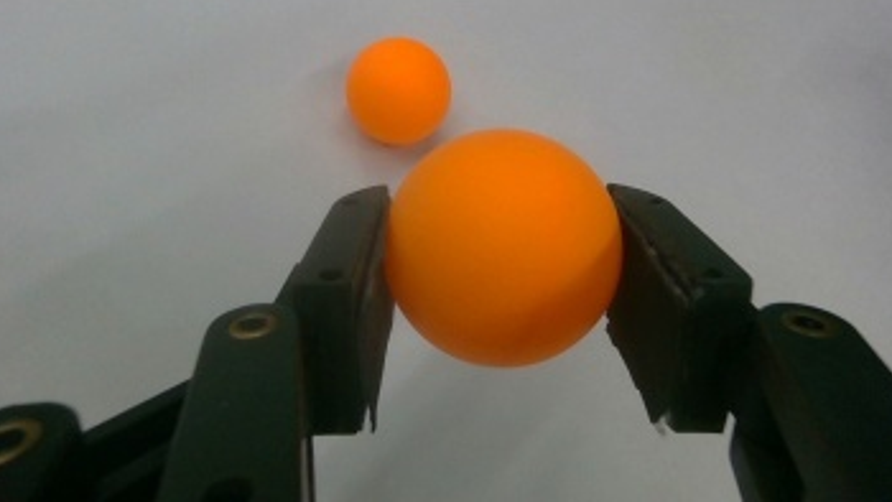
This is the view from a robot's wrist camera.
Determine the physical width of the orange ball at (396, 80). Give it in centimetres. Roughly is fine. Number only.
4
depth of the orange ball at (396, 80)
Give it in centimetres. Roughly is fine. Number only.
20
